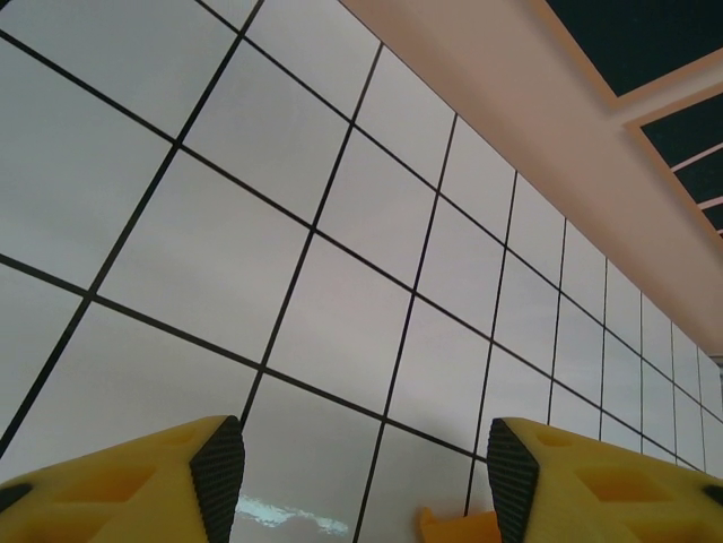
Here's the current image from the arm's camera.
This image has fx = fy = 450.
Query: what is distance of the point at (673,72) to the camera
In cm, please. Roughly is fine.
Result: The point at (673,72) sits about 37cm away.
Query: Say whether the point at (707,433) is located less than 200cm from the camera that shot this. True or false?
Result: True
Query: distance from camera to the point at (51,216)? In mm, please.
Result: Maybe 216mm.
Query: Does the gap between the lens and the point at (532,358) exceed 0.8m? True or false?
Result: False
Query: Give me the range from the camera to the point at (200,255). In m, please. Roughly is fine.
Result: 0.26m from the camera.
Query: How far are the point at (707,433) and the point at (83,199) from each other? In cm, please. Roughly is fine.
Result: Around 85cm.
